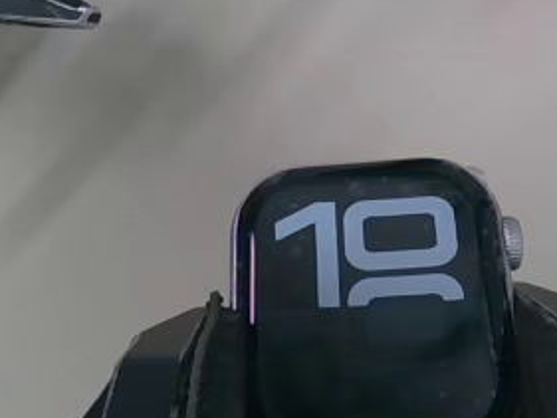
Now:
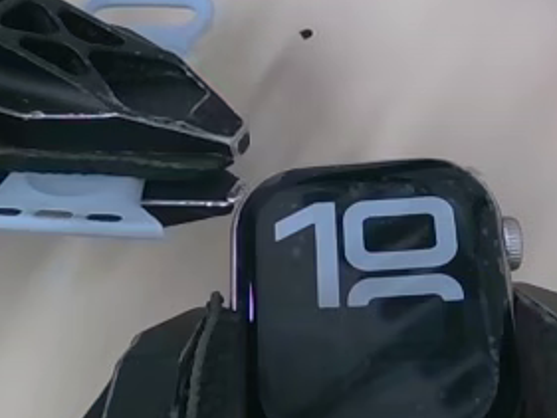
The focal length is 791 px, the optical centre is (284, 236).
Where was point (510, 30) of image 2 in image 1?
out of view
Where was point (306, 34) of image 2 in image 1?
out of view
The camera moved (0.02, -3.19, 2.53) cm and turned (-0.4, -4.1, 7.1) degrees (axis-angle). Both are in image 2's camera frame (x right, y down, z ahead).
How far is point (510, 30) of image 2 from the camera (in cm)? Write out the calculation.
In image 1: out of view, so can't triangulate
Estimated depth ≈ 16.3 cm
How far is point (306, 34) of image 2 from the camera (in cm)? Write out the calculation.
In image 1: out of view, so can't triangulate
Estimated depth ≈ 18.9 cm
